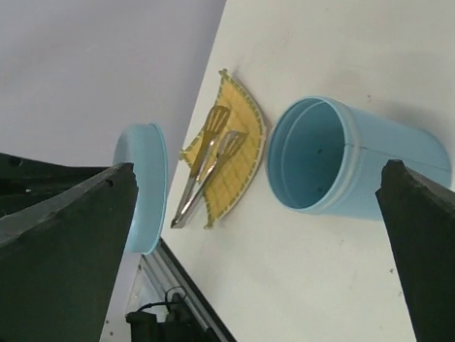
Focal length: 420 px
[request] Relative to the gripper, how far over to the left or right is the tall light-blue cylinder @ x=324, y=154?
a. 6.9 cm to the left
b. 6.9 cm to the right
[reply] b
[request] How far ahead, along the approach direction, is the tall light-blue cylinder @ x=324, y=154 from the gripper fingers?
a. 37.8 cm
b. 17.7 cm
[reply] b
